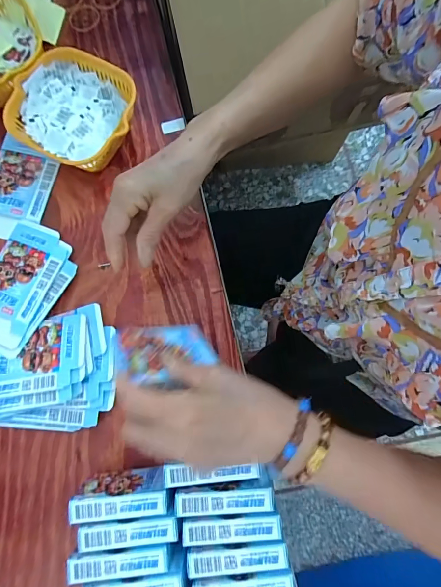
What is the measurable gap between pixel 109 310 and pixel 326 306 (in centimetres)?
26.6

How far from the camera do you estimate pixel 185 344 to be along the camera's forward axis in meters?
0.331

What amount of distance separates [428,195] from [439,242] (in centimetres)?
3.1

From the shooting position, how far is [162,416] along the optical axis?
237mm

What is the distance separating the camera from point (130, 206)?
11.64 inches

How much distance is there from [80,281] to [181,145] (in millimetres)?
214

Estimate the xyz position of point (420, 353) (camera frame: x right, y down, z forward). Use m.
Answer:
(0.140, 0.042, 0.232)

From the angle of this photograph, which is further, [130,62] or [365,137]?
[365,137]

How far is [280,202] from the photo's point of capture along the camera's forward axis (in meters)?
1.080

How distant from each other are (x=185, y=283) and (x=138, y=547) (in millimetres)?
271

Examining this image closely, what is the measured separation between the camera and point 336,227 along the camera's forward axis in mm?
289

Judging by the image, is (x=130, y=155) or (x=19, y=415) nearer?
(x=19, y=415)

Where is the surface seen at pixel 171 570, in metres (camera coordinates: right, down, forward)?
(-0.045, 0.253, 0.303)

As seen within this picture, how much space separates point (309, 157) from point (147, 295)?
0.890 meters

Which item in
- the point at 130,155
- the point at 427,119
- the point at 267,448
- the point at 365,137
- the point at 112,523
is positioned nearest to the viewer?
the point at 427,119

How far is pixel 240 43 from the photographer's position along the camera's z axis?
1.489 feet

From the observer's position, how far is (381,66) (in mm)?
314

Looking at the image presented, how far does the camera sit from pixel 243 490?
314mm

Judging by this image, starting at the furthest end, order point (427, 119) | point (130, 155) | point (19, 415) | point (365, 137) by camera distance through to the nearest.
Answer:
point (365, 137)
point (130, 155)
point (19, 415)
point (427, 119)

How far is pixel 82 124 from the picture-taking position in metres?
0.415

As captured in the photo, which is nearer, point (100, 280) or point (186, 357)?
point (186, 357)

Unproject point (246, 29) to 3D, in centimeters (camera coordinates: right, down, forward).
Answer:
(3.5, -35.3, 43.2)

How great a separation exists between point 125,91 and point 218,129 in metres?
0.187
